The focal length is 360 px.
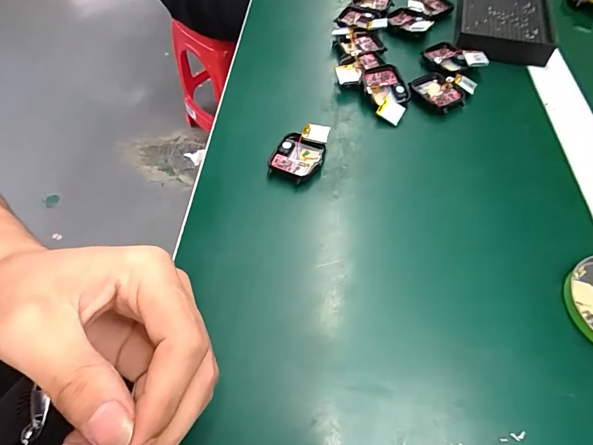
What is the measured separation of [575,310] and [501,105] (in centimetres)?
19.6

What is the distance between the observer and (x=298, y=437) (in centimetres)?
18.9

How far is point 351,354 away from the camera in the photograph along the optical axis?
0.211 meters

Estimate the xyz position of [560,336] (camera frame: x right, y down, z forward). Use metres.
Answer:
(0.161, 0.069, 0.219)

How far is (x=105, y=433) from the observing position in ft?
0.391

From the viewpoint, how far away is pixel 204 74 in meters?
1.241

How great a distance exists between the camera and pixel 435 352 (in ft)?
0.704

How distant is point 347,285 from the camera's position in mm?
235

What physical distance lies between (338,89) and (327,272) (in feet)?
0.655

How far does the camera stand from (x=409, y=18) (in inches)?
15.51

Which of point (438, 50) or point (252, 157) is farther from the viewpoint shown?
point (438, 50)

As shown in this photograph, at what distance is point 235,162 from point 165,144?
3.488 feet

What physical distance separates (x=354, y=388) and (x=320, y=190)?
0.461 feet

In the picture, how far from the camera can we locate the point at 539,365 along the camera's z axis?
0.686 feet

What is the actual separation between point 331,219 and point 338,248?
24mm

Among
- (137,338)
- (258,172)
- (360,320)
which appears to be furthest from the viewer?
(258,172)

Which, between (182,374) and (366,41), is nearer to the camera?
(182,374)

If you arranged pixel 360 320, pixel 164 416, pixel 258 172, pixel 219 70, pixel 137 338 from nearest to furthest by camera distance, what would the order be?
1. pixel 164 416
2. pixel 137 338
3. pixel 360 320
4. pixel 258 172
5. pixel 219 70

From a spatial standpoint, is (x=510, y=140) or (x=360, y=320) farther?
(x=510, y=140)

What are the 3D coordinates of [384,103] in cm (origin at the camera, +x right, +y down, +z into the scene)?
(7.7, -10.3, 31.3)

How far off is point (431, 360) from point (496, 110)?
240mm

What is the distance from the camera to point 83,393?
0.407 ft

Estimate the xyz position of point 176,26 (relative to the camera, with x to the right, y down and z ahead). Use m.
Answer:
(-0.330, -0.538, 0.986)
